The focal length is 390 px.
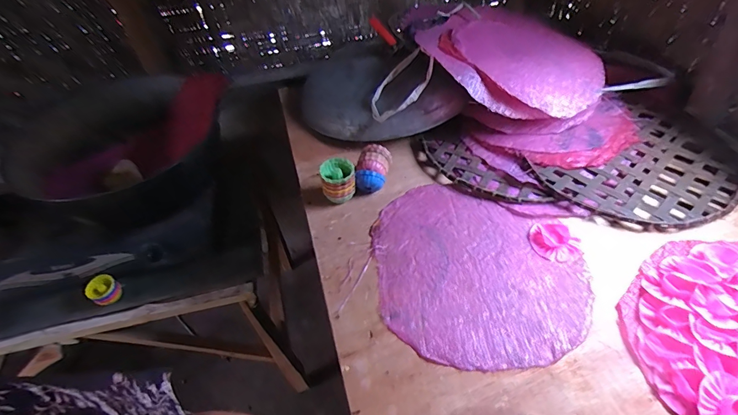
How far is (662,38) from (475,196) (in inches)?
26.64

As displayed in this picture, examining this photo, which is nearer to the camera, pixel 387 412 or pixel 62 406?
pixel 62 406

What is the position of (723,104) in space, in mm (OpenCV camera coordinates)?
(754, -219, 833)

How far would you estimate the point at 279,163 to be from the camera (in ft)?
3.89

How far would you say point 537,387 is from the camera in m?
0.51

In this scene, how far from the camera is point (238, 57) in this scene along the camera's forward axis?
1418 millimetres

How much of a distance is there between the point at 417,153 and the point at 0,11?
4.024 ft

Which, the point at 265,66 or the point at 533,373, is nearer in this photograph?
the point at 533,373

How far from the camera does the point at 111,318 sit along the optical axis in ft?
3.07

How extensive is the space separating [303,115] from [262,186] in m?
0.36

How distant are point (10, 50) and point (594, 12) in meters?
1.75

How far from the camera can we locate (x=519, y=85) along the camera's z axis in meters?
0.76

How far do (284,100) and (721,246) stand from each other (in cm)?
97.2

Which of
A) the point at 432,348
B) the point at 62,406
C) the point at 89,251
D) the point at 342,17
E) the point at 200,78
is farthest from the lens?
the point at 342,17

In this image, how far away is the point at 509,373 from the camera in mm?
521

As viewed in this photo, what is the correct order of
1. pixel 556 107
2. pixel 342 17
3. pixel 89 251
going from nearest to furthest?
pixel 556 107, pixel 89 251, pixel 342 17

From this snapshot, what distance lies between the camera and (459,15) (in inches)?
40.16

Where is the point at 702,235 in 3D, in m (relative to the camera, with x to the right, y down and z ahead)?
(0.542, 0.045, 0.636)

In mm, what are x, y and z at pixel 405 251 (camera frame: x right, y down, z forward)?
(61, 74, 664)

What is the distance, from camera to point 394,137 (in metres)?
0.84

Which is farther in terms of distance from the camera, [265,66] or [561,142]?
[265,66]

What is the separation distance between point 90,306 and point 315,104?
2.450 ft

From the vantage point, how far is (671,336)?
521 millimetres
